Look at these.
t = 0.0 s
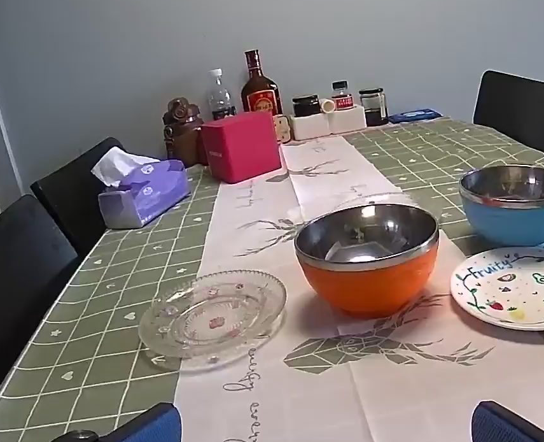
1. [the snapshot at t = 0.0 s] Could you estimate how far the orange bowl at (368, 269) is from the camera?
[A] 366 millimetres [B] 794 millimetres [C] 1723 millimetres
A
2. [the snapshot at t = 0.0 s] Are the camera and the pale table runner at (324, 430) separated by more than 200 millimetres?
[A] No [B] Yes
B
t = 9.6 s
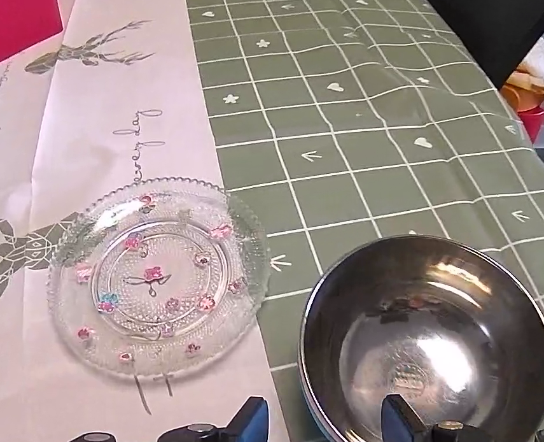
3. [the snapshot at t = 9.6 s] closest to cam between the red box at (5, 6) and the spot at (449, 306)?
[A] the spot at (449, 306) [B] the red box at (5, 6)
A
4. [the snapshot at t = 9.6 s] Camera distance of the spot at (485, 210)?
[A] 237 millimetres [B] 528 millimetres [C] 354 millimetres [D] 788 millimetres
C
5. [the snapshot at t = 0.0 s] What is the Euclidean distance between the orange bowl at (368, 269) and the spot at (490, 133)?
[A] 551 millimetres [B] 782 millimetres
B
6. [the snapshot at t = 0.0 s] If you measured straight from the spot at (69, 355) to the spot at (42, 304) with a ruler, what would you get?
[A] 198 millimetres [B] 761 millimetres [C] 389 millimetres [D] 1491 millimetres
A
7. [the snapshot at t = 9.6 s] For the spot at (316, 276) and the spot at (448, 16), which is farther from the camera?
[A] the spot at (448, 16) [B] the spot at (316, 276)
A
